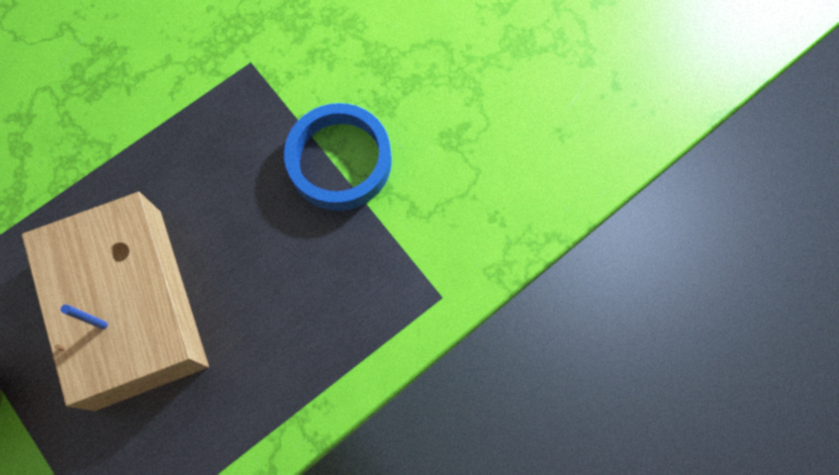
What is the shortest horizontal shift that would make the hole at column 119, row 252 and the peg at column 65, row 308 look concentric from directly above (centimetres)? Around 6.2 cm
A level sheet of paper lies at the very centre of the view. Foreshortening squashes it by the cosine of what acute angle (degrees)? Around 16°
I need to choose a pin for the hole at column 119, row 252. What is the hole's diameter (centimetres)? Around 1.7 cm
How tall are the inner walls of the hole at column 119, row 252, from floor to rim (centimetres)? Around 1.3 cm
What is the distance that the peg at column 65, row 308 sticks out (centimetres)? Around 7.0 cm
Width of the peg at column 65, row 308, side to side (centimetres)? Around 0.7 cm
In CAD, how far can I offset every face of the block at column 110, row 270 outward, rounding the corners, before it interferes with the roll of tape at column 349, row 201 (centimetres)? Around 12.2 cm
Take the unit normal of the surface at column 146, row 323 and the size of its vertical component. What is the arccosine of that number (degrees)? Around 0°
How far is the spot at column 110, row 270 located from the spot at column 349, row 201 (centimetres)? Around 20.8 cm
